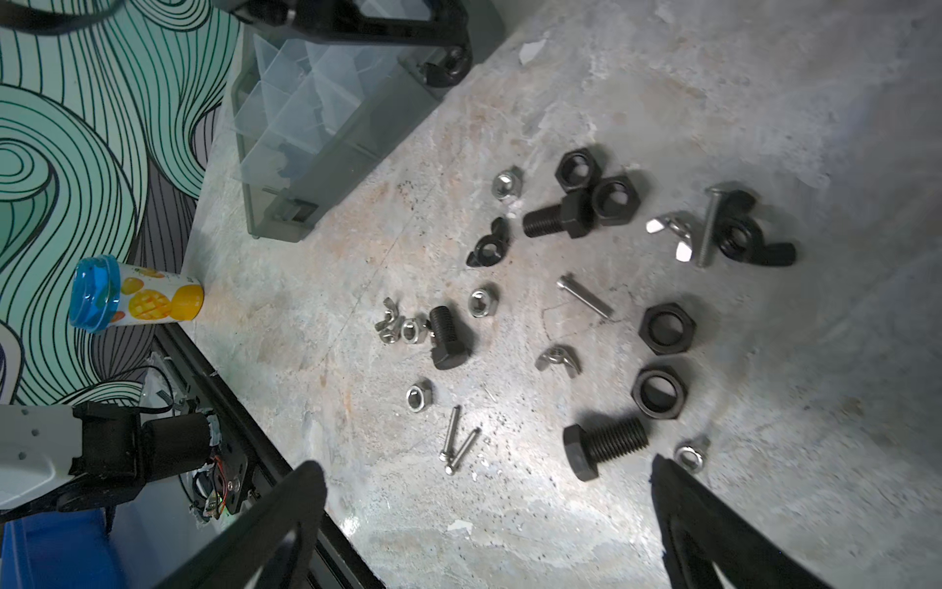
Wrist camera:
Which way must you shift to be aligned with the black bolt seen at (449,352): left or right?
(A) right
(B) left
B

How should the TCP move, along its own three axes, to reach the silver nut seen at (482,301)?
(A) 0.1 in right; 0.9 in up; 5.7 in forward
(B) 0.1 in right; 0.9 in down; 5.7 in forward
B

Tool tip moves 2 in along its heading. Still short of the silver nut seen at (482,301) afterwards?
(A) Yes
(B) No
A

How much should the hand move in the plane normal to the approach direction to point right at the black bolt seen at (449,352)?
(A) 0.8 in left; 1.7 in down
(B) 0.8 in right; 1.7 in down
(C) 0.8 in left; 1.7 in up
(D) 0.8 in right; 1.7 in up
A

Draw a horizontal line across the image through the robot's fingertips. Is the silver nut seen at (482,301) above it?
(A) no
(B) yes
B

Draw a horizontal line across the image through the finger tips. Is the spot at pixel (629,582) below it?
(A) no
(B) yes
B

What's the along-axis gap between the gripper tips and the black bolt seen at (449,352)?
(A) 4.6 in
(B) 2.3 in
A

